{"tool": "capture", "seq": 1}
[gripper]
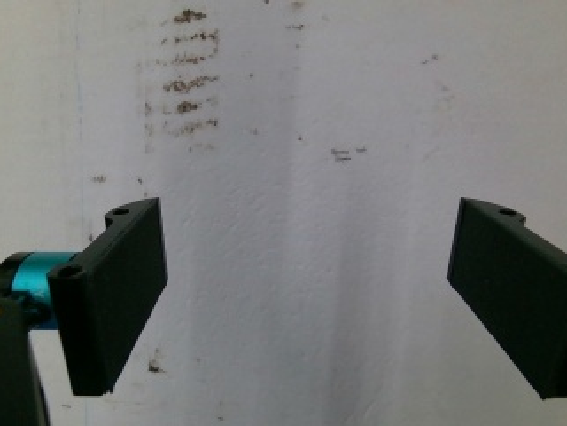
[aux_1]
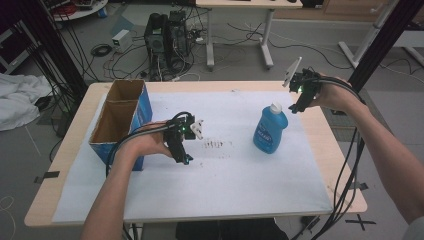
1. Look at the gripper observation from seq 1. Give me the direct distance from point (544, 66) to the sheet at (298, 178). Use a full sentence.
The 3D distance between point (544, 66) and the sheet at (298, 178) comes to 11.7 cm.
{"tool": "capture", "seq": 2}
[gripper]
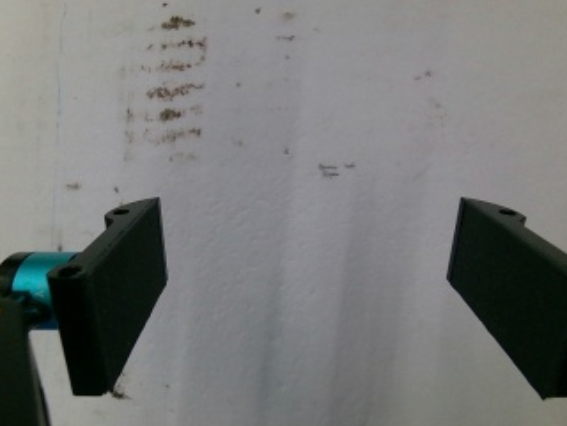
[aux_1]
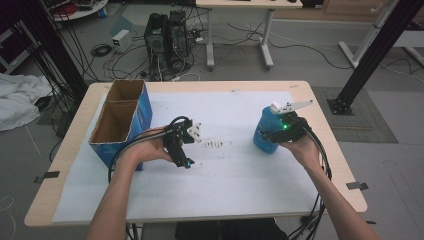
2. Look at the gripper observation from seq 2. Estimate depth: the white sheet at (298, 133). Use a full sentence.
The z-distance from the camera to the white sheet at (298, 133) is 17.5 cm.
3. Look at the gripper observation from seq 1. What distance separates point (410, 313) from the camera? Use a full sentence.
Point (410, 313) is at a depth of 18.0 cm.
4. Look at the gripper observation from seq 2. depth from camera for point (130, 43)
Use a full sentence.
Point (130, 43) sits 18.8 cm from the camera.
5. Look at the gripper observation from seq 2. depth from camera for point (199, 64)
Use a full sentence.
Along the camera's viewing axis, point (199, 64) is 18.2 cm out.
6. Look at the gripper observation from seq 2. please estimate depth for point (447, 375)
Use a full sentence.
The camera sees point (447, 375) at a depth of 16.3 cm.
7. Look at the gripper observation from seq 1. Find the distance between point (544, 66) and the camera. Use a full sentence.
The depth at point (544, 66) is 16.8 cm.
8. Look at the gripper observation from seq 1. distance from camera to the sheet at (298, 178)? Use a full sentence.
Measured from the camera, the sheet at (298, 178) is 18.5 cm away.
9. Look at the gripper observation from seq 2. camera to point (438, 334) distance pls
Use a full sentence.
The depth at point (438, 334) is 16.4 cm.
